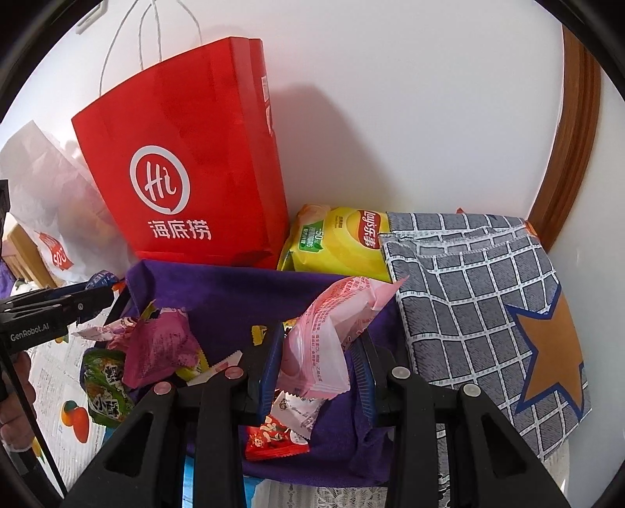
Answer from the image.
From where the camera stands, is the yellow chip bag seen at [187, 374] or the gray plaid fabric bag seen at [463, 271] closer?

The yellow chip bag, by the look of it.

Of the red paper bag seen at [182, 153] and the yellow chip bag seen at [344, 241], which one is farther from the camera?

The yellow chip bag is further.

